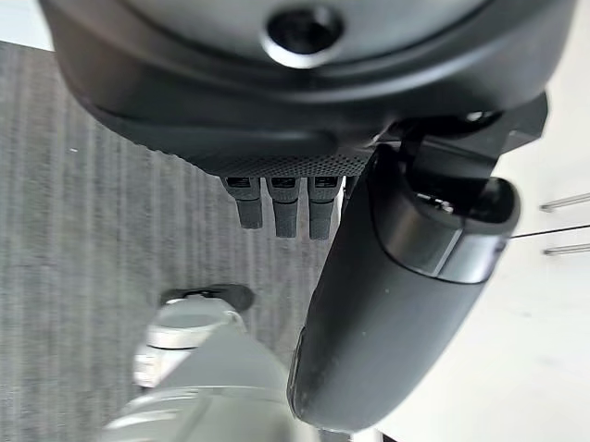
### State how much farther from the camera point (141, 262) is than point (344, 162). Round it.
Just about 45 cm.

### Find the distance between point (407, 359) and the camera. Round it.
6 cm, roughly.

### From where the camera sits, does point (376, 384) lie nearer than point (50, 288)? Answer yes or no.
Yes

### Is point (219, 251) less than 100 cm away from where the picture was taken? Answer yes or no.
Yes

